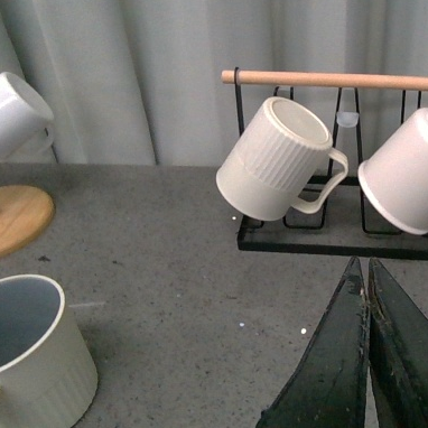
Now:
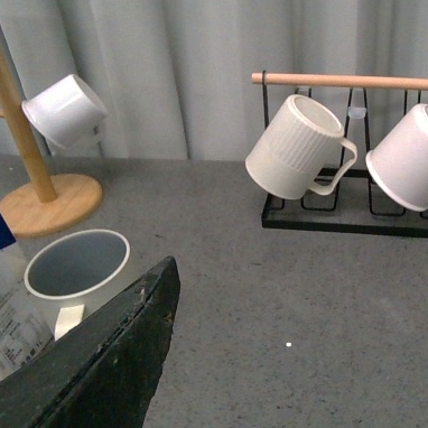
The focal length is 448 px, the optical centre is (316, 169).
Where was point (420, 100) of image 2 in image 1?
[421, 99]
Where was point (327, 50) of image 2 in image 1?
[312, 46]
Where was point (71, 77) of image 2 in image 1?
[3, 76]
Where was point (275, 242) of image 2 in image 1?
[252, 268]
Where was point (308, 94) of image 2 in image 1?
[290, 95]
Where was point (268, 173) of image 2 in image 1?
[242, 191]
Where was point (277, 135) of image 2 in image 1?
[252, 147]
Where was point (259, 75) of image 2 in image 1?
[231, 73]
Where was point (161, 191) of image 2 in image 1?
[123, 204]
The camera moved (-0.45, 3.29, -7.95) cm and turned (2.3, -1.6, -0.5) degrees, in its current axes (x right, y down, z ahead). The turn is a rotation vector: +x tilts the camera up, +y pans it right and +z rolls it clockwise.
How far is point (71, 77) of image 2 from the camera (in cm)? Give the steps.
Same point in image 1: (3, 76)
Lens distortion: small
Without the rotation = (3, 76) rotated by (-2.3, 1.6, 0.5) degrees = (24, 94)
Shift in x = 24 - 71 = -47 px
Pixels from centre = 24 - 316 = -292 px
Depth = (focal length * move right - pixels from centre * move ahead) / shift = (448 * (-0.45) - (-292) * (-7.95)) / (-47) = (-201.6 - 2321.4) / (-47) = -2523 / (-47) = 53.7 cm
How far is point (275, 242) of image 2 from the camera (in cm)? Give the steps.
Same point in image 1: (252, 268)
Lens distortion: small
Without the rotation = (252, 268) rotated by (-2.3, 1.6, 0.5) degrees = (263, 286)
Shift in y = 286 - 242 = 44 px
Pixels from centre = 286 - 169 = 117 px
Depth = (focal length * move down - pixels from centre * move ahead) / shift = (448 * 3.29 - 117 * (-7.95)) / 44 = (1473.92 - (-930.15)) / 44 = 2404.07 / 44 = 54.6 cm
